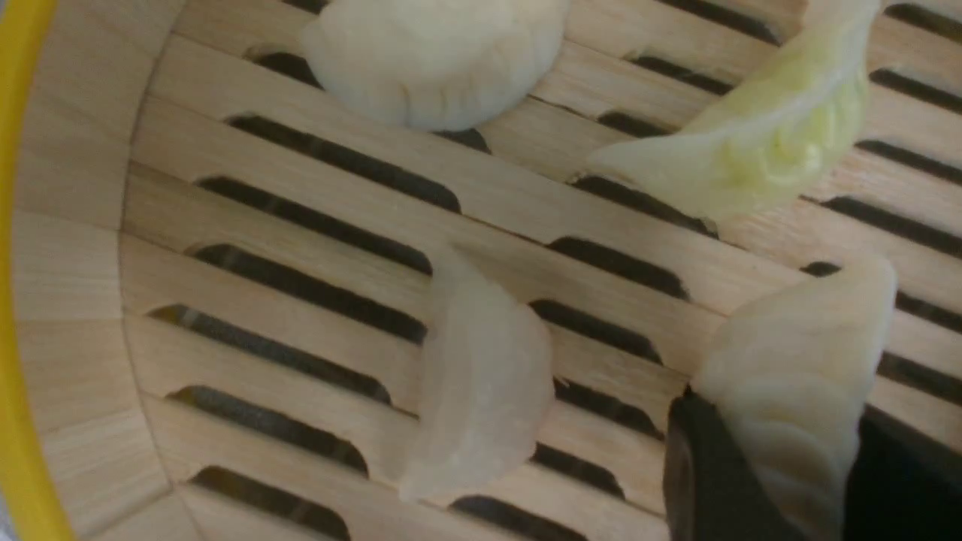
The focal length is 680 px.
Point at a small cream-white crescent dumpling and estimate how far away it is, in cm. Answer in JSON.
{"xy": [429, 62], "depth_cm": 12.5}
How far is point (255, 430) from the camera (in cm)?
14.0
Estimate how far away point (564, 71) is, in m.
0.140
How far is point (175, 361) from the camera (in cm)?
13.9
